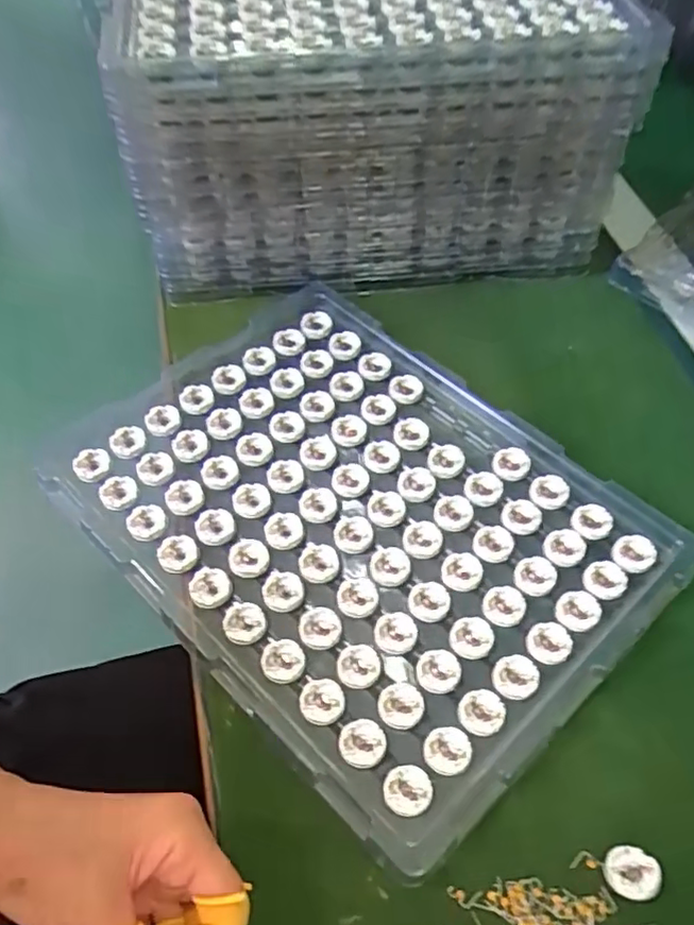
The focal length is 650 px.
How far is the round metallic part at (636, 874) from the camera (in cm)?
30.5
